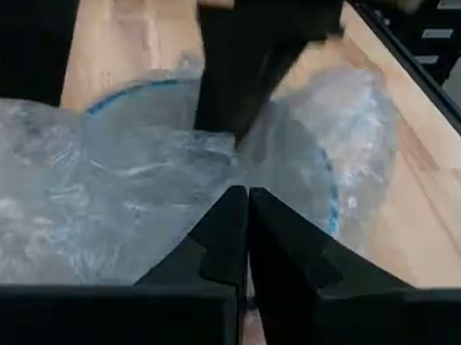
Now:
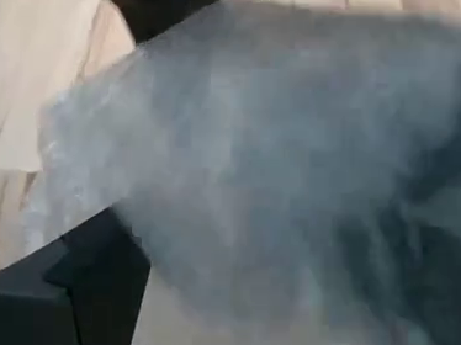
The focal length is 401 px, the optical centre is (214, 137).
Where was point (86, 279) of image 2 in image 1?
on the gripper
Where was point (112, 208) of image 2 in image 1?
on the gripper
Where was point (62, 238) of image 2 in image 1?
on the gripper
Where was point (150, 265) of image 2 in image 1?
moved
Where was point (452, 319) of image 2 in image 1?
on the gripper
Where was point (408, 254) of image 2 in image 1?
on the gripper
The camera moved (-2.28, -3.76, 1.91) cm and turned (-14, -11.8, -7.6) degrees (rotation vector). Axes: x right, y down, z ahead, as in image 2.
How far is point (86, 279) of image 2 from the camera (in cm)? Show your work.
Match in image 1: it moves with the camera, so can't triangulate
Estimated depth ~ 6.2 cm
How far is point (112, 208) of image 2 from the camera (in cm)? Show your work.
Match in image 1: it moves with the camera, so can't triangulate
Estimated depth ~ 8.9 cm
